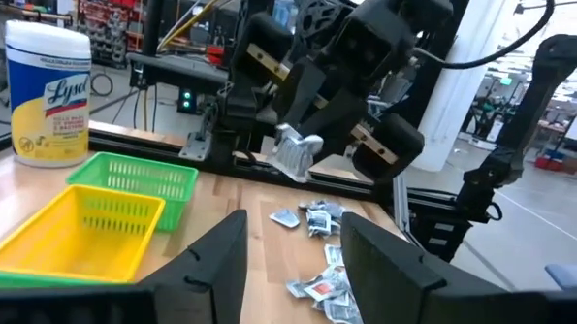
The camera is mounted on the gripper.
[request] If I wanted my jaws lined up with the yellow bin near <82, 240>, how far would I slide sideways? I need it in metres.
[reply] Left by 0.234 m
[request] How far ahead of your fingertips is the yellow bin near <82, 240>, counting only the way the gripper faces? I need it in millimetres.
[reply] Roughly 224 mm
